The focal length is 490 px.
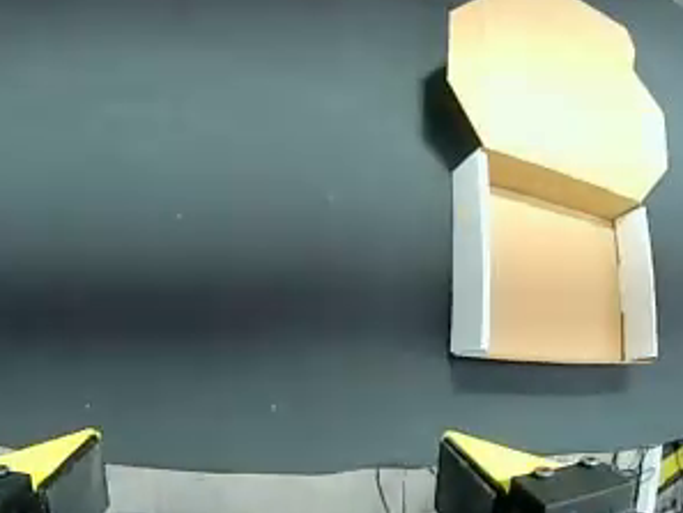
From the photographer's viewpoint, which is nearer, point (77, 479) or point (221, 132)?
point (77, 479)

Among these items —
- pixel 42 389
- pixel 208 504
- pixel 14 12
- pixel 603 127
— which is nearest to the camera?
pixel 42 389

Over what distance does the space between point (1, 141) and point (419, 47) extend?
34.0 cm

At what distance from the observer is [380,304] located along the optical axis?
328mm

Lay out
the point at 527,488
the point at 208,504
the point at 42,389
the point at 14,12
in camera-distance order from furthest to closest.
the point at 208,504 → the point at 14,12 → the point at 42,389 → the point at 527,488

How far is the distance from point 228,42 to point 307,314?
8.25 inches

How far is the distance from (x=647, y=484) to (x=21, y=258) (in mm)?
1810

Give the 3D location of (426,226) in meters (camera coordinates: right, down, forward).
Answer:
(0.062, -0.022, 0.351)

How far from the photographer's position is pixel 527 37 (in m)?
0.347

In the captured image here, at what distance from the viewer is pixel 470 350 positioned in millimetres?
308

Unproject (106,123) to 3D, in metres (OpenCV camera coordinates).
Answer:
(-0.157, -0.093, 0.294)

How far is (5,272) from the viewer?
0.833ft

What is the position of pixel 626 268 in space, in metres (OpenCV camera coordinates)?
(0.267, 0.009, 0.396)

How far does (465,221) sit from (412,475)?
911 millimetres

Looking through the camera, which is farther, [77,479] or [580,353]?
[580,353]

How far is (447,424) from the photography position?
0.326 metres

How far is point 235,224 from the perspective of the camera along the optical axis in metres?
0.308

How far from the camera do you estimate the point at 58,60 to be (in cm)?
29.1

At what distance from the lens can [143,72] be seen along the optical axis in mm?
310

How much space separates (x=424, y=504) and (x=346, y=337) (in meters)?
0.944

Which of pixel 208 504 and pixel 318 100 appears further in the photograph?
pixel 208 504

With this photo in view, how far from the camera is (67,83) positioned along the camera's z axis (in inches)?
11.44

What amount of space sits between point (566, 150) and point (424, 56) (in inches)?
5.61
